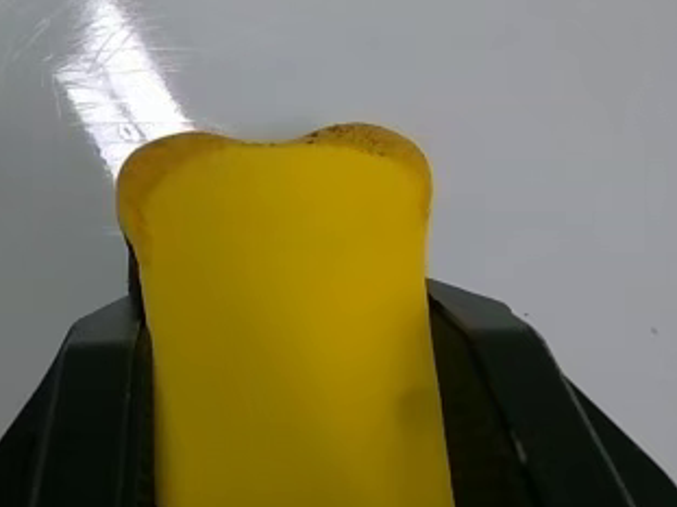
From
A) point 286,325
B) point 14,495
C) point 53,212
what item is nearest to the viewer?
point 14,495

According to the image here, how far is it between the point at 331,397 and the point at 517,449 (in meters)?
0.018

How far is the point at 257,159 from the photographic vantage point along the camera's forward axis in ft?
0.301

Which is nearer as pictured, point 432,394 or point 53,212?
point 432,394

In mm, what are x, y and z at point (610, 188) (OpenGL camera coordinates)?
(38, 9, -130)

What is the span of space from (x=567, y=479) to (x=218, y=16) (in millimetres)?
89

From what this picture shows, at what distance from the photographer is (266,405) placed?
0.080 metres

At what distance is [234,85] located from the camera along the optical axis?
127 millimetres

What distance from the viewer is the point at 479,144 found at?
12.9 centimetres

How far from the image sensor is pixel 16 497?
0.062 m

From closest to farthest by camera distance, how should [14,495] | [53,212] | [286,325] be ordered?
[14,495]
[286,325]
[53,212]

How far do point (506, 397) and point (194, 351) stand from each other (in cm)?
2.8

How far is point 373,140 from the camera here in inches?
3.81

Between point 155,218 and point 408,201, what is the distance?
0.088ft

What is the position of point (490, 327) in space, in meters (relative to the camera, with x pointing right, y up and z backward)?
(0.014, -0.007, -0.085)

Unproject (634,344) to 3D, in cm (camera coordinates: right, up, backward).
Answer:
(3.9, -1.2, -12.4)

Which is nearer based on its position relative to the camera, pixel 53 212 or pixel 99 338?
pixel 99 338

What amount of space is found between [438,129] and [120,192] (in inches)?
2.13

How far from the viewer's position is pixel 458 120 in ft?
0.427

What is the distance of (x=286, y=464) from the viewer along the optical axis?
78mm

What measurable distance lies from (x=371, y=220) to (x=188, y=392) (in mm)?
27

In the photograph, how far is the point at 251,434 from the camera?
7.9cm
